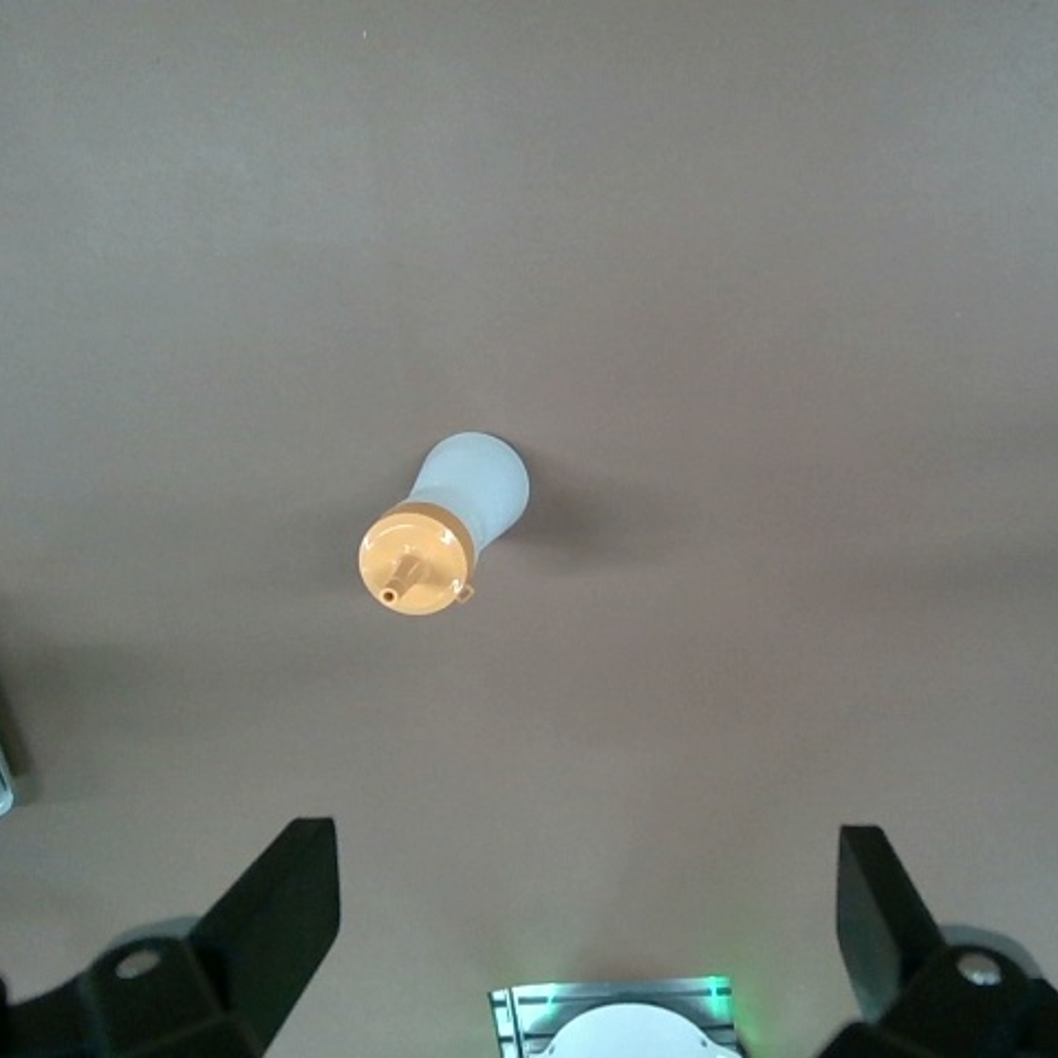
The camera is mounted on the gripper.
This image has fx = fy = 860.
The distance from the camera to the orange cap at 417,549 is 40.9 cm.
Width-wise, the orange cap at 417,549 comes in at 5.6 cm.
